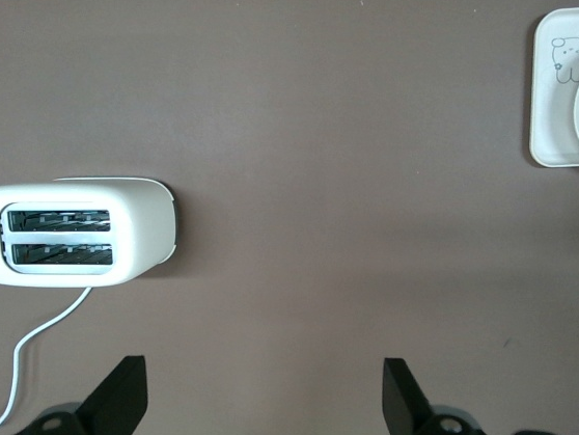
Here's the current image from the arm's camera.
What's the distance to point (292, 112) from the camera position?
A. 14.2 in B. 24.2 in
B

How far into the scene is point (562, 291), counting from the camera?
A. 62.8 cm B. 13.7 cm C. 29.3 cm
A

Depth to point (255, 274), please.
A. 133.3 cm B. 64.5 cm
B

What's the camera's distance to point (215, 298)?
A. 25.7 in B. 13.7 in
A

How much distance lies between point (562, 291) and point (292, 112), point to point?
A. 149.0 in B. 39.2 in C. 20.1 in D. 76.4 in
C

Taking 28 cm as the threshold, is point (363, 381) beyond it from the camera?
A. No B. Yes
B

